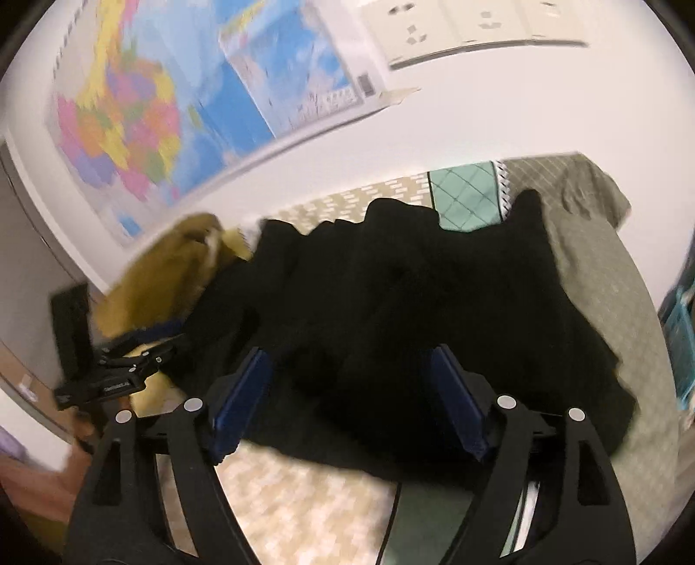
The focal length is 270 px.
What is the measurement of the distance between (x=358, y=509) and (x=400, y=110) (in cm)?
38.7

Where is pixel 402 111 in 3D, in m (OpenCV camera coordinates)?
(0.063, -0.202, 0.269)

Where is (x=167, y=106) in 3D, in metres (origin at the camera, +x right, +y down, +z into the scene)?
(-0.304, -0.291, 0.296)

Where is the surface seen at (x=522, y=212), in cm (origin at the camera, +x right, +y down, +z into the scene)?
(14.8, -5.8, 18.8)

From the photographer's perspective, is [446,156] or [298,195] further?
[298,195]

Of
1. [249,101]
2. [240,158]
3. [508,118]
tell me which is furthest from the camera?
[240,158]

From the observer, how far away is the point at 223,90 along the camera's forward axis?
275 millimetres

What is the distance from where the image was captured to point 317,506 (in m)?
0.14

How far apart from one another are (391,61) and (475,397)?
32.1cm

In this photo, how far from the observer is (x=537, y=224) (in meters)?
0.17

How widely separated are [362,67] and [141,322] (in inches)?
18.46

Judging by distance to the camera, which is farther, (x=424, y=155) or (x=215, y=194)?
(x=215, y=194)

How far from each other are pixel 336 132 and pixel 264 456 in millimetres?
374

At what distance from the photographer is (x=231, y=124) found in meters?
0.32

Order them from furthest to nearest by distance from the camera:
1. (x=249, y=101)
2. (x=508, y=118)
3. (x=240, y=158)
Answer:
(x=240, y=158)
(x=249, y=101)
(x=508, y=118)

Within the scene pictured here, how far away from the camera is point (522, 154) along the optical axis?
0.26 metres

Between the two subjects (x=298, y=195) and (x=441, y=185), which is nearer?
(x=441, y=185)

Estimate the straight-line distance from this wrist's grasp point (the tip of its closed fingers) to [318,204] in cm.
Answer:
31.1

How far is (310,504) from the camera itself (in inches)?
5.64

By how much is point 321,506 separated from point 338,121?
0.40m

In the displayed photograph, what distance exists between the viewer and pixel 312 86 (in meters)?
0.26

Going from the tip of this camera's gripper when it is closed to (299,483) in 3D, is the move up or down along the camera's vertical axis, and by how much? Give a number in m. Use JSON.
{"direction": "down", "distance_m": 0.123}

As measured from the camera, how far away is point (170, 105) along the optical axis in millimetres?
295

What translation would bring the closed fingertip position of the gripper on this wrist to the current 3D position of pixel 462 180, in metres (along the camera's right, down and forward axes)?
(0.140, -0.162, 0.165)

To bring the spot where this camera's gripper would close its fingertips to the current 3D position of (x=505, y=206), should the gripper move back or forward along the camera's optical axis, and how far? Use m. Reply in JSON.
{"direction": "forward", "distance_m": 0.150}

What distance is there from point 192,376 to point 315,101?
1.117ft

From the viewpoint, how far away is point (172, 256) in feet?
1.20
